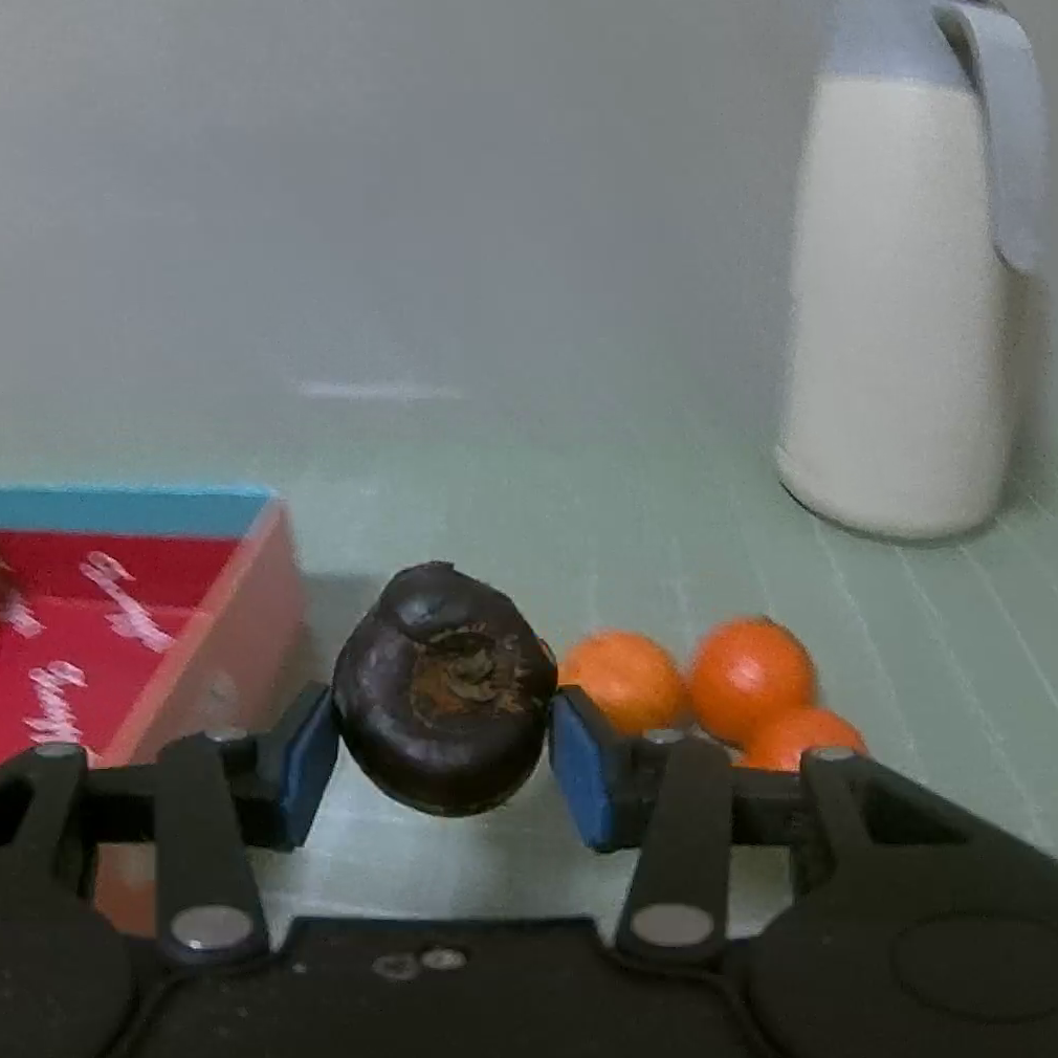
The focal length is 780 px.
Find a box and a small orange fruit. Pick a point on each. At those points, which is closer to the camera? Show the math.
Box: pixel (117, 622), depth ≈ 30.7 cm
Small orange fruit: pixel (623, 669), depth ≈ 22.2 cm
Depths: 22.2 < 30.7
Answer: small orange fruit
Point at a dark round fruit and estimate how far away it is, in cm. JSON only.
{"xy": [443, 675], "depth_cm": 12.3}
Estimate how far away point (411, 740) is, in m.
0.119
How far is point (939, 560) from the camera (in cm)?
30.7
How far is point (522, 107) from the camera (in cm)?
39.3
